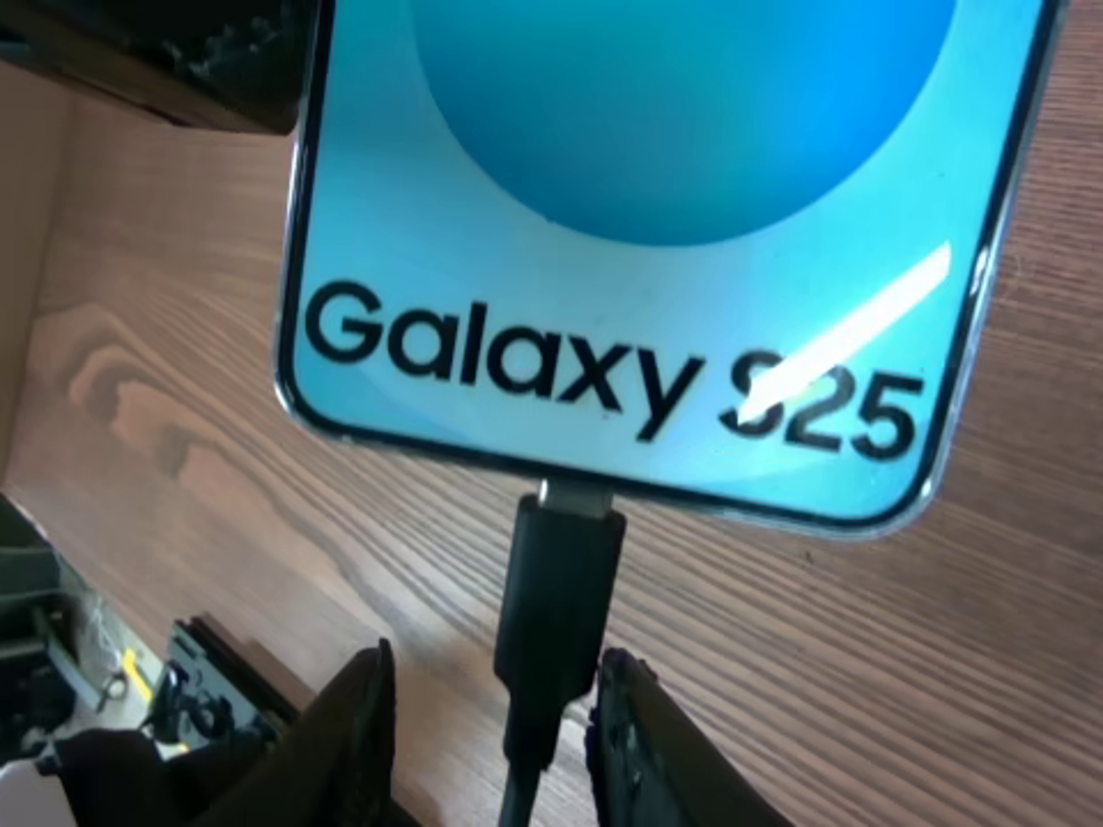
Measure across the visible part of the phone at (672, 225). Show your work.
Actual span: about 6.8 cm
Edge pixels: (294, 166), (993, 275)
Apparent span = sqrt((993 - 294)^2 + (275 - 166)^2) = 707 px
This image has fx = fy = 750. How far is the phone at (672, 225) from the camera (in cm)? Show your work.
Distance = focal length * actual span / apparent span = 750 * 6.8 / 707 = 7.2 cm
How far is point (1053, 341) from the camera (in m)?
0.256
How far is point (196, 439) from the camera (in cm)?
57.3
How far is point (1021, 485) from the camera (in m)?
0.259
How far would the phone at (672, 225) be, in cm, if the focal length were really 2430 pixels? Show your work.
Distance = focal length * actual span / apparent span = 2430 * 6.8 / 707 = 23.4 cm
